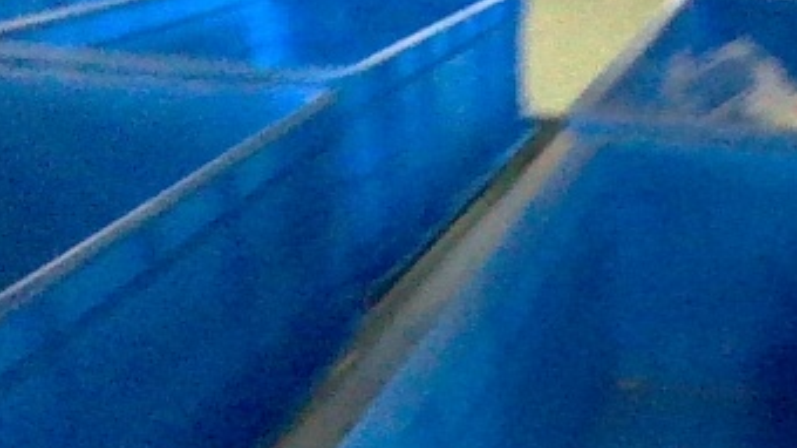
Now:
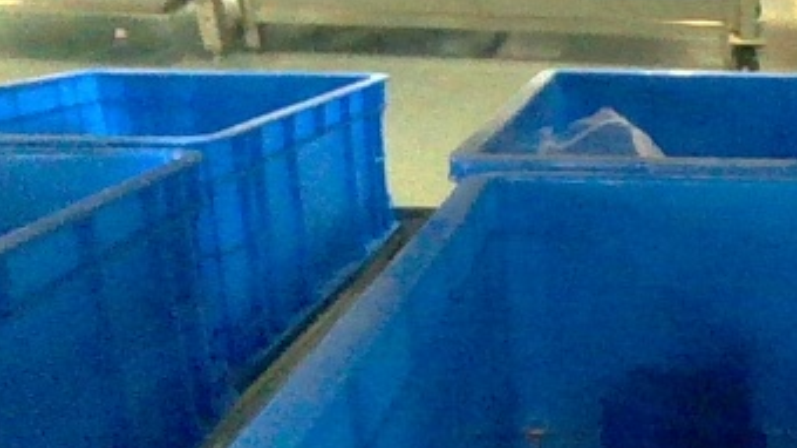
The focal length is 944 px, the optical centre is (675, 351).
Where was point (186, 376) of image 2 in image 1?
[318, 304]
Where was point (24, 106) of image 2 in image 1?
[196, 5]
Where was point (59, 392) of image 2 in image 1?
[203, 332]
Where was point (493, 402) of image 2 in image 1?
[589, 362]
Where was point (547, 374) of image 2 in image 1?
[646, 330]
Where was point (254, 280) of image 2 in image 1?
[387, 204]
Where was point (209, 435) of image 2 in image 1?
[339, 355]
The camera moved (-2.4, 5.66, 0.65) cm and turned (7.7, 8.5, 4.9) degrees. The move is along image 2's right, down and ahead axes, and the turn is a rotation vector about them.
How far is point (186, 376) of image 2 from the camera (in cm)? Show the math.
In image 1: (318, 304)
Lens distortion: small
Without the rotation = (318, 304) rotated by (-7.7, -8.5, -4.9) degrees = (148, 472)
Parallax in y = 472 - 376 = 96 px
Pixels from centre = 472 - 351 = 121 px
Depth = (focal length * move down - pixels from centre * move ahead) / parallax = (944 * 5.66 - 121 * 0.65) / 96 = (5343.04 - 78.65) / 96 = 5264.39 / 96 = 54.8 cm
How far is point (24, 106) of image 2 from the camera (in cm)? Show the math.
In image 1: (196, 5)
Lens distortion: small
Without the rotation = (196, 5) rotated by (-7.7, -8.5, -4.9) degrees = (2, 168)
Parallax in y = 168 - 106 = 62 px
Pixels from centre = 168 - 351 = -183 px
Depth = (focal length * move down - pixels from centre * move ahead) / parallax = (944 * 5.66 - (-183) * 0.65) / 62 = (5343.04 - (-118.95)) / 62 = 5461.99 / 62 = 88.1 cm
